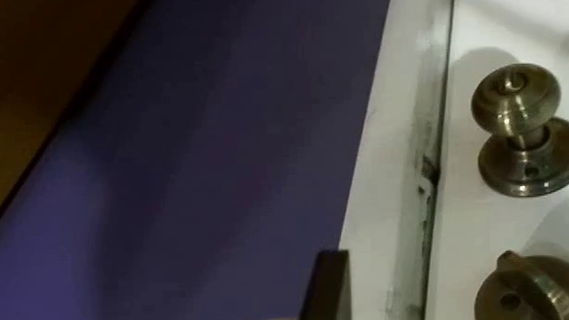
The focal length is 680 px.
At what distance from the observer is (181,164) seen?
560 millimetres

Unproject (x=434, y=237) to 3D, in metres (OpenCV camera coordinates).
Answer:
(0.089, 0.046, 0.397)

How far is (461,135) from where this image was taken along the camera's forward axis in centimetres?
45.0

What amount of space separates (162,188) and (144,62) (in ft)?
0.67

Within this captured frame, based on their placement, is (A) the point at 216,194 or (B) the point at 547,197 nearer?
(B) the point at 547,197

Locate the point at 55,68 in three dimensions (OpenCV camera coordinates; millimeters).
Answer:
(-203, -82, 672)

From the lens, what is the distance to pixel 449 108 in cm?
47.6

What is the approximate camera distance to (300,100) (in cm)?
55.5

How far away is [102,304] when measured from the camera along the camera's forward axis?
0.48m

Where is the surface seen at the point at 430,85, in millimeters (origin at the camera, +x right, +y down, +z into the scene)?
(107, -55, 491)

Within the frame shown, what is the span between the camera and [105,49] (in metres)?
0.74

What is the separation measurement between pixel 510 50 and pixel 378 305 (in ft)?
0.80

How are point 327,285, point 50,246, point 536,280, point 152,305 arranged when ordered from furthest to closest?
point 50,246
point 152,305
point 536,280
point 327,285

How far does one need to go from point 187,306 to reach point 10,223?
0.713 feet

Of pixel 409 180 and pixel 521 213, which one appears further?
pixel 409 180

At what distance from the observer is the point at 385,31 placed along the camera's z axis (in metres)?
0.55

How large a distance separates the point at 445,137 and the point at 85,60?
396 mm

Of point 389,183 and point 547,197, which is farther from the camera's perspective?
point 389,183

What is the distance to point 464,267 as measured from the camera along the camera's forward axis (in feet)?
1.22

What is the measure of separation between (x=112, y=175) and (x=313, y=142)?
17.7 cm

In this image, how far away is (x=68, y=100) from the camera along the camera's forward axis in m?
0.68

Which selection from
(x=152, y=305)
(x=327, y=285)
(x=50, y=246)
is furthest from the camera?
(x=50, y=246)

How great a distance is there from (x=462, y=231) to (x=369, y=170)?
0.08 meters
